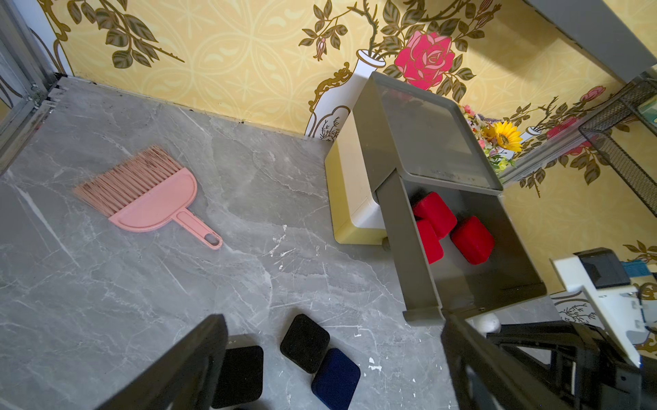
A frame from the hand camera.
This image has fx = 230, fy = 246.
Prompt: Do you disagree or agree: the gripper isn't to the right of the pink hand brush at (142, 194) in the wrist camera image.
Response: disagree

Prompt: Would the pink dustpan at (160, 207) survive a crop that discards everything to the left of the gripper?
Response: no

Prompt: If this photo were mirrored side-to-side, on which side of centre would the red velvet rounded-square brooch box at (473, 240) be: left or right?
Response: left

